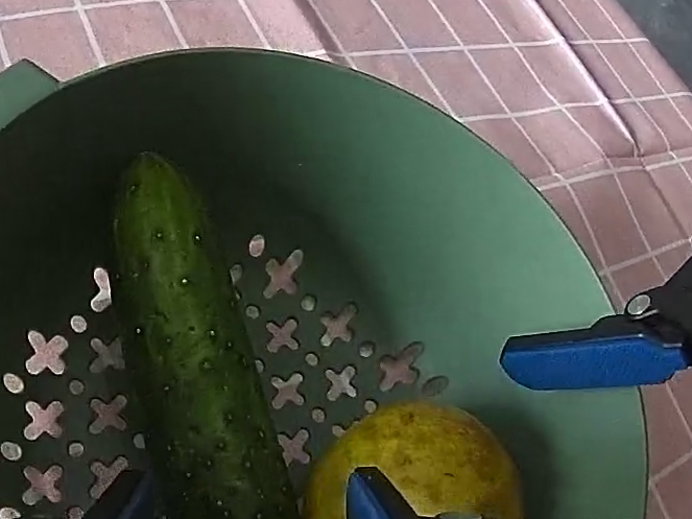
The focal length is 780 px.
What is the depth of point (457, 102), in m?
0.352
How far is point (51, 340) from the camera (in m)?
0.237
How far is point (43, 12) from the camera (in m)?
0.306
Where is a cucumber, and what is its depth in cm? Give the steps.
Position in the image: (234, 516)
Edges: (146, 434), (265, 399)
Size in the image = sqrt((265 - 146)**2 + (434 - 399)**2) = 124 px
Physical size ~ 3.4 cm
Depth = focal length * physical size / size in the image = 780 * 3.4 / 124 = 21.4 cm
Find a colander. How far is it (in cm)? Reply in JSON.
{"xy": [390, 248], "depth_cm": 25.9}
